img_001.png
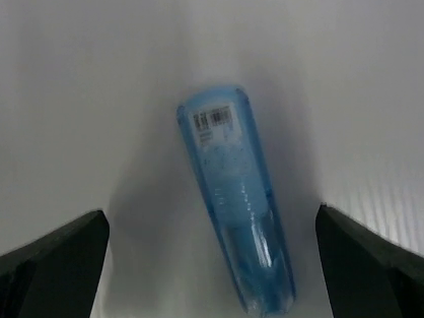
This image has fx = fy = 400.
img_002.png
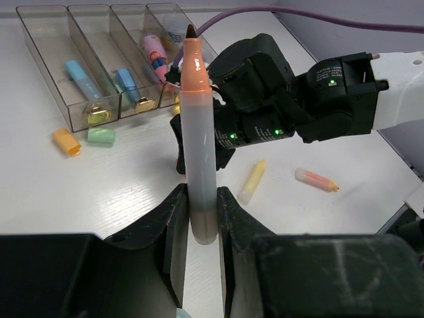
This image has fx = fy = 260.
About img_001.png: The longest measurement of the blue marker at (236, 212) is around 8.3 cm.
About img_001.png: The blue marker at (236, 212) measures 2.4 cm across.
